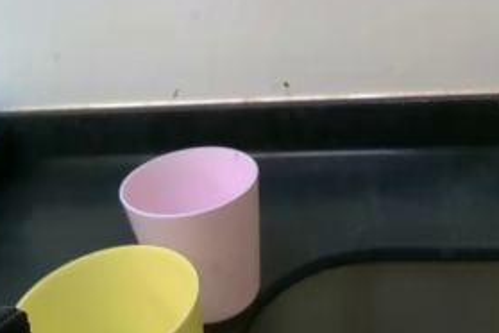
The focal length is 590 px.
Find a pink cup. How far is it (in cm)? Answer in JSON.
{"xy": [188, 194], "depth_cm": 35.1}
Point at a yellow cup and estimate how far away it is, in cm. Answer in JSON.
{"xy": [113, 312], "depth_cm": 26.8}
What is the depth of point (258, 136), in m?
0.51
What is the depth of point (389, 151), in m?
0.50
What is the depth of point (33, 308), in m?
0.24
